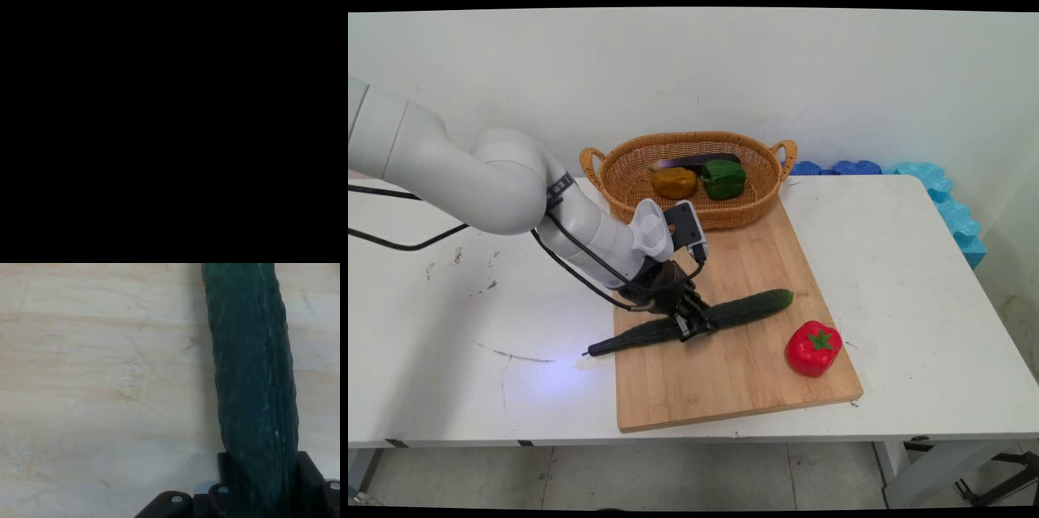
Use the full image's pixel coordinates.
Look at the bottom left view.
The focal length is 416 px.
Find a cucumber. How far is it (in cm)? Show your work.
Pixel: (255, 380)
Edges: (218, 404), (295, 395)
Size in the image = √((295 - 218)² + (404 - 395)²) = 78 px
Real size ≈ 3.4 cm
Distance from the camera = focal length · real size / size in the image = 416 · 3.4 / 78 = 18.1 cm
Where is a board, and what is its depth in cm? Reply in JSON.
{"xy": [79, 400], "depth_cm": 23.3}
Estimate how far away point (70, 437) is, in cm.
22.7
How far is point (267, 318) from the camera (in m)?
0.18
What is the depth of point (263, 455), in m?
0.17
